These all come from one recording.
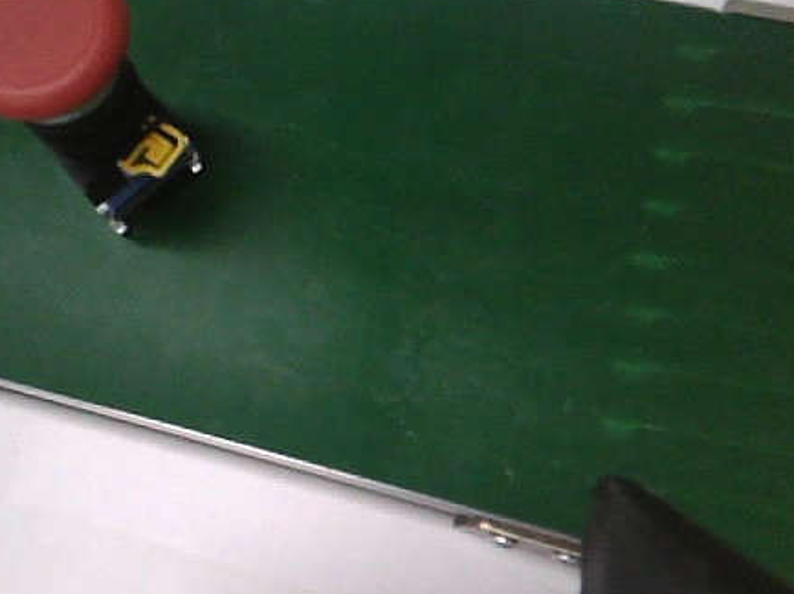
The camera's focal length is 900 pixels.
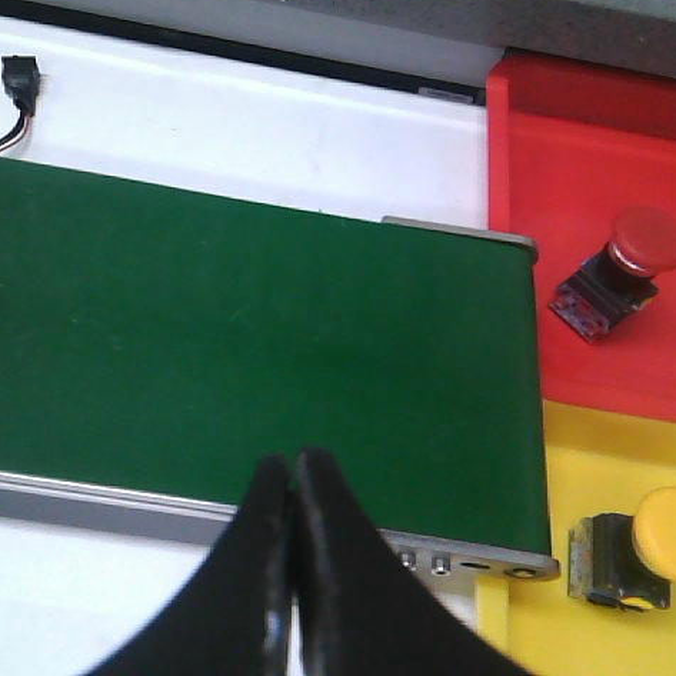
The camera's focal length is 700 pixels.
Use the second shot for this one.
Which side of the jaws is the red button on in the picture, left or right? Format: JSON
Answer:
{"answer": "right"}
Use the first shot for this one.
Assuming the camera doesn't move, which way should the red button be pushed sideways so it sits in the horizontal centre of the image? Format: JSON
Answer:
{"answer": "right"}
